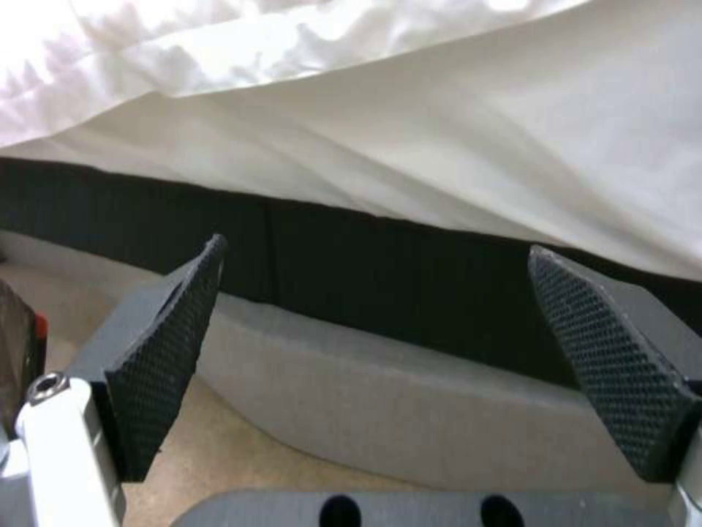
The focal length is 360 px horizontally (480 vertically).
Operator: What is the distance between pixel <308, 441> and pixel <255, 33>, measured point to point? Use cm. Digits only.
Robot: 45.0
Operator: What depth does the camera see pixel <658, 224> at? Use cm. Digits only.
Robot: 28.0
Operator: Of pixel <63, 199> and pixel <257, 153>, which lies nearer to the camera?
Robot: pixel <257, 153>
Operator: what depth is pixel <255, 33> at
Use cm. Digits only.
Robot: 27.8
